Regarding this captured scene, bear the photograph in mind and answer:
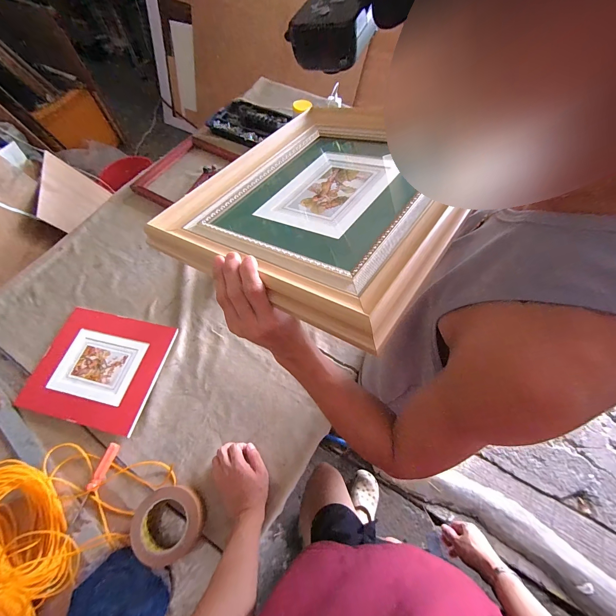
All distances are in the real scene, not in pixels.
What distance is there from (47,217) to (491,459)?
2014mm

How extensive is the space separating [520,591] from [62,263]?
1197 mm

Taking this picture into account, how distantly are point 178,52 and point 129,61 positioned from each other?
395 mm

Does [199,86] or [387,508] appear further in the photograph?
[199,86]

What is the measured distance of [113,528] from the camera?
57.2 centimetres

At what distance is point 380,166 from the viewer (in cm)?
44.4

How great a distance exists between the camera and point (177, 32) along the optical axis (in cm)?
188.1

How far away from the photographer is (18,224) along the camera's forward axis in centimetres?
114.2

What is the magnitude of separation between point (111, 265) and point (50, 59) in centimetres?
182.7

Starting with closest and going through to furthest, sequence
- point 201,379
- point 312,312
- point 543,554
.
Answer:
point 312,312 < point 201,379 < point 543,554

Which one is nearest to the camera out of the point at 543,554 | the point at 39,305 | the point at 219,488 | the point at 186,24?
the point at 219,488

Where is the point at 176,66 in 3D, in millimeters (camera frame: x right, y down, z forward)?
(-862, -1579, 2008)

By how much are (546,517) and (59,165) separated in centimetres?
244.0

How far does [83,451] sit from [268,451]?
38.1 centimetres

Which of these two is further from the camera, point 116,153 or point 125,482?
point 116,153

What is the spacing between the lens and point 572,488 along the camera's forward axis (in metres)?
1.269

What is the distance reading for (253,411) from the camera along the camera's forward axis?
66.4 cm

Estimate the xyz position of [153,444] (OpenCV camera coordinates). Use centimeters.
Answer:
(-32.1, 28.3, 63.8)

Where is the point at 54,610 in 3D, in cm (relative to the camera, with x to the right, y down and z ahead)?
(-43.5, 51.9, 52.8)

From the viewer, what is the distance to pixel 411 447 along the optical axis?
1.125ft

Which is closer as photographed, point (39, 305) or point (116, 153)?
point (39, 305)

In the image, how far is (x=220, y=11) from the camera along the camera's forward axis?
172.0cm

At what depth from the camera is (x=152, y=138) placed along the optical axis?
2268mm
